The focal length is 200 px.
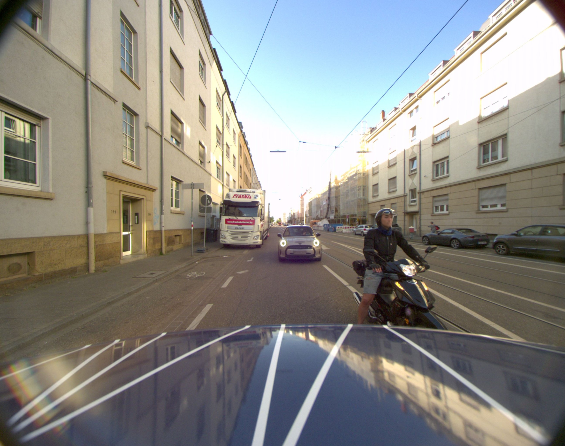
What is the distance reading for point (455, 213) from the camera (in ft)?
53.2

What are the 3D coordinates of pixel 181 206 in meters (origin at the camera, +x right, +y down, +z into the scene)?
(-5.81, -1.07, 11.34)

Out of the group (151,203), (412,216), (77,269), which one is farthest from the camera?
(412,216)

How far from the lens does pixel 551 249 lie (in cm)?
791

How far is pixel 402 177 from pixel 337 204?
1938cm

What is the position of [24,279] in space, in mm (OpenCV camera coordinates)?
(-5532, 1168, 4234)

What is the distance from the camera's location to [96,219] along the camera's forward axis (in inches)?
231

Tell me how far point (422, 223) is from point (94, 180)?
24020 mm

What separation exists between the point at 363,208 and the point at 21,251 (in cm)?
3453

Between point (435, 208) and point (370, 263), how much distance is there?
68.1 ft

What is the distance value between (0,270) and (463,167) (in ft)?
76.8

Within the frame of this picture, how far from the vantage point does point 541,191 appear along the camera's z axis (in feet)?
36.0

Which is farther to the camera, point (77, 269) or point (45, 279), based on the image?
point (77, 269)

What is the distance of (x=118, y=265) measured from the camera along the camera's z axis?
21.8 ft

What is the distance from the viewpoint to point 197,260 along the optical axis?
8499 millimetres

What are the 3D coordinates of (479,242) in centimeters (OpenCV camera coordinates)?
(1112, 99, 1128)

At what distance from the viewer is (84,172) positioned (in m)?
5.36

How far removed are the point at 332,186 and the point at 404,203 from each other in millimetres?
22602

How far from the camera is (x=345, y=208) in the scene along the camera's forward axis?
3635 cm

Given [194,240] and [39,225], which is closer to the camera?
[39,225]

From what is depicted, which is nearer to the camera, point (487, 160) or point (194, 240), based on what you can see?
point (194, 240)

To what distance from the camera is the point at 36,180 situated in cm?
452

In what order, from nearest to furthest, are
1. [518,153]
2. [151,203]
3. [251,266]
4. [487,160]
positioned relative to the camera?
[251,266] → [151,203] → [518,153] → [487,160]
